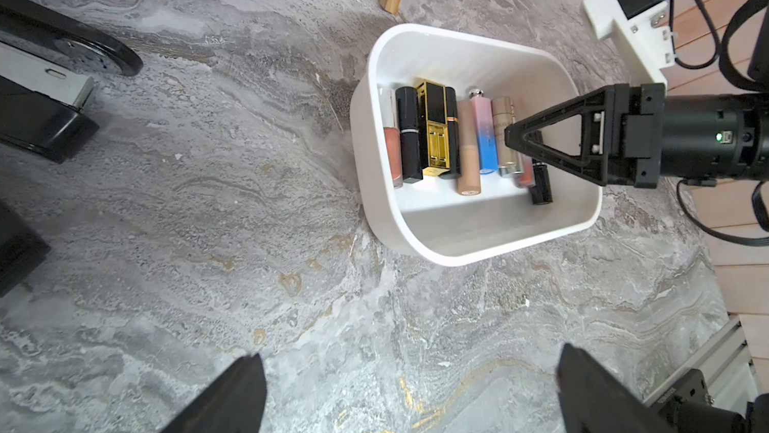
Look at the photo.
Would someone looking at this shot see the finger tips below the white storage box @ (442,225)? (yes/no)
yes
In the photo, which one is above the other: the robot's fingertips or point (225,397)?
the robot's fingertips
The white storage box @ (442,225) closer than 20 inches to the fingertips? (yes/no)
yes
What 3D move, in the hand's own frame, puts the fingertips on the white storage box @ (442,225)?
right by 1.1 inches, then down by 3.5 inches, then forward by 7.3 inches
